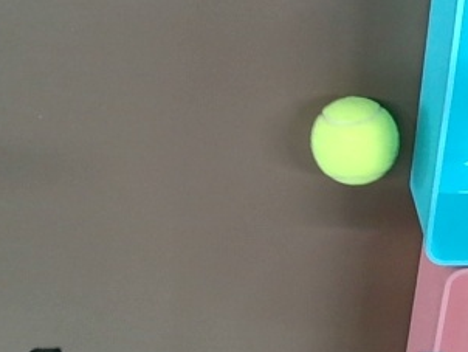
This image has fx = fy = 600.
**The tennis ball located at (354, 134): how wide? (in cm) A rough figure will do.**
About 7 cm

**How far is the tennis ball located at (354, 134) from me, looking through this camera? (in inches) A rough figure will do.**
About 18 in

